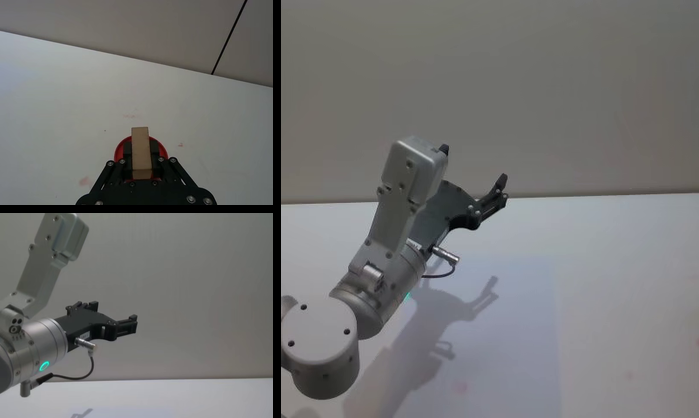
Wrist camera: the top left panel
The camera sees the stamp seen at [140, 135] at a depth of 16.7 centimeters.
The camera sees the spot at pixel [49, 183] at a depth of 17.9 centimeters.
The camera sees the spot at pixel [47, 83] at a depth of 30.4 centimeters.
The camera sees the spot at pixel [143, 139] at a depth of 16.4 centimeters.
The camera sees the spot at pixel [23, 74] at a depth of 31.4 centimeters.
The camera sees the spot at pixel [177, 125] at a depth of 26.2 centimeters.
